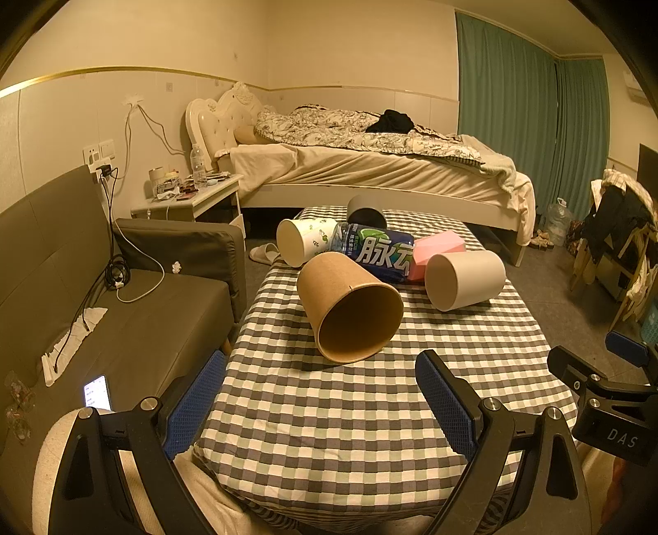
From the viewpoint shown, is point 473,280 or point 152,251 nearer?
point 473,280

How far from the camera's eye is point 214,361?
100 mm

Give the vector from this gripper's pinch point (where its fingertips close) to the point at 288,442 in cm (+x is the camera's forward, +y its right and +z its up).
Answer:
(4.1, -2.4, -9.3)

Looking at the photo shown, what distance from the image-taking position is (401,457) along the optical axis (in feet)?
0.512

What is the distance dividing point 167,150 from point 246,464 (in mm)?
1458

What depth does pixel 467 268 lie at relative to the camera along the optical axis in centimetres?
25.9

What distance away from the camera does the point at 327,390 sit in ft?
0.694

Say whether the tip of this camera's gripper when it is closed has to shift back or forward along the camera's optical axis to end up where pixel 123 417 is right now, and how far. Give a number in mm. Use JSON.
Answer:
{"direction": "back", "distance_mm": 75}

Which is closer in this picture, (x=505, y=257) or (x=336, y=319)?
(x=336, y=319)

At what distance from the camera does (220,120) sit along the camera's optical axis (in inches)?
51.12

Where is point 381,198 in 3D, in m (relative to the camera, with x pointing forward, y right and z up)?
(1.267, 0.328, 0.441)

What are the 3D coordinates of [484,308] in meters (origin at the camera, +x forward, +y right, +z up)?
(0.295, 0.227, -0.036)

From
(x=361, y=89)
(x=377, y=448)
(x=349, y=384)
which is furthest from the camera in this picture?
(x=361, y=89)

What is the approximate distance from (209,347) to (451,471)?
646mm

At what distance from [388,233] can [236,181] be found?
1.140 meters

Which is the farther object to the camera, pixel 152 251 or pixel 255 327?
pixel 152 251

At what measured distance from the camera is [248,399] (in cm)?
20.2

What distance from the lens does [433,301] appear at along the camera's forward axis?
11.95 inches

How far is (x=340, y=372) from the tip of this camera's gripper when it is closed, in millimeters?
112

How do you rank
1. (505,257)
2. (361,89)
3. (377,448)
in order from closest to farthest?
1. (377,448)
2. (505,257)
3. (361,89)

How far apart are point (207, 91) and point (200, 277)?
1.425 meters

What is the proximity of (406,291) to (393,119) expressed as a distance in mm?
1829

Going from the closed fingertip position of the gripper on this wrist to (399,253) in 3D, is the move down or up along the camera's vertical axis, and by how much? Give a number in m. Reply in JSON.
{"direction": "up", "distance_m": 0.071}

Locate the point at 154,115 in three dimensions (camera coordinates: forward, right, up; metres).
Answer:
(0.858, -0.829, 0.835)

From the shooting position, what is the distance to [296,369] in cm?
23.1

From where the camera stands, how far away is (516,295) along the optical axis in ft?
1.025

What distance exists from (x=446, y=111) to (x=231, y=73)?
217.3 cm
